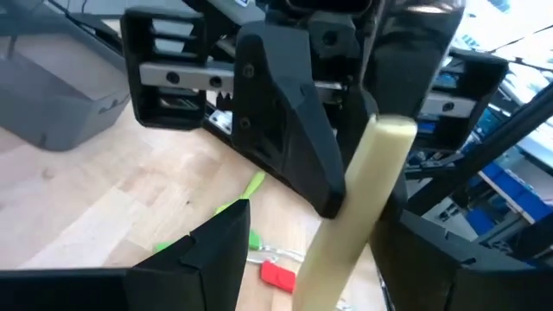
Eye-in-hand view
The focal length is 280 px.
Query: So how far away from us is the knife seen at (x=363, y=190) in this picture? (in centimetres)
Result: around 7.3 centimetres
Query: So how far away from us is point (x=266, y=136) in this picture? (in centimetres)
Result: around 13.1 centimetres
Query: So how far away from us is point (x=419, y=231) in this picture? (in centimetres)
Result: around 7.3 centimetres
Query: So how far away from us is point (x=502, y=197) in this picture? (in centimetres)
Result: around 338.3 centimetres
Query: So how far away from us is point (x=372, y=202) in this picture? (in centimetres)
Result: around 7.5 centimetres
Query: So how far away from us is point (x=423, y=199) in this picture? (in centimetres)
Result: around 55.6 centimetres
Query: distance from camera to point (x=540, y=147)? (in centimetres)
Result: around 357.6 centimetres
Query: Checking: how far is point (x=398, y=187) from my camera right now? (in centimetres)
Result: around 7.6 centimetres
